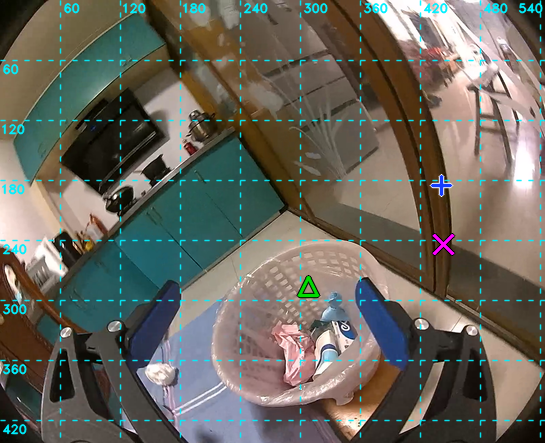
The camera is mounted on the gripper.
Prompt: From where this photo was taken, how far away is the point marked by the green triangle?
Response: Estimated at 39.4cm.

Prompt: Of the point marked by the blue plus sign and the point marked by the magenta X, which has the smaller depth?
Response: The point marked by the blue plus sign, I think.

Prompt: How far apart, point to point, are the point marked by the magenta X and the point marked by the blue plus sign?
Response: About 17.5cm, straight-line.

